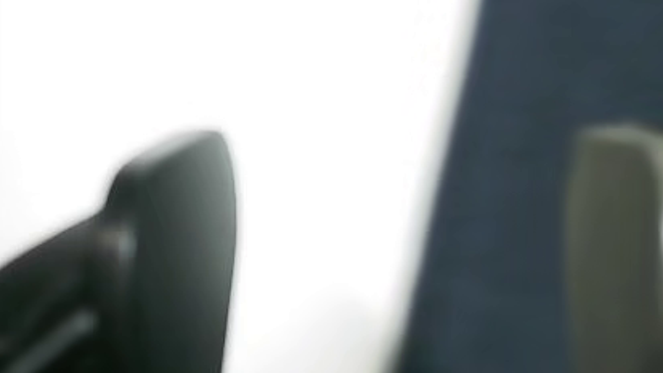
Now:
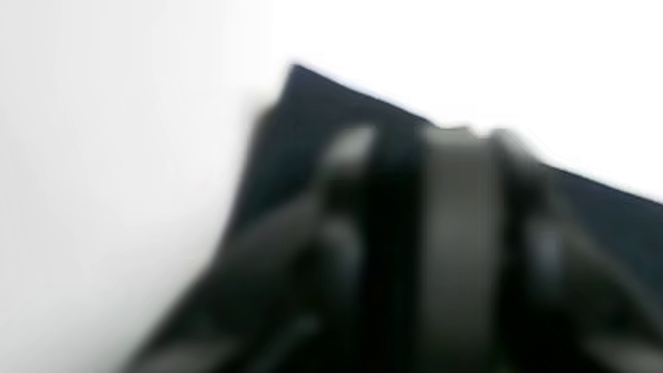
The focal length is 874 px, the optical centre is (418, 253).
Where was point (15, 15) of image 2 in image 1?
out of view
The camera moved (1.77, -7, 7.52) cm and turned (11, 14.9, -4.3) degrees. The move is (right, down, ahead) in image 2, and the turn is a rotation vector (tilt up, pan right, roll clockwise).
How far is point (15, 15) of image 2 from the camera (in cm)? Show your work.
Match in image 1: out of view, so can't triangulate
Estimated depth ≈ 12.7 cm
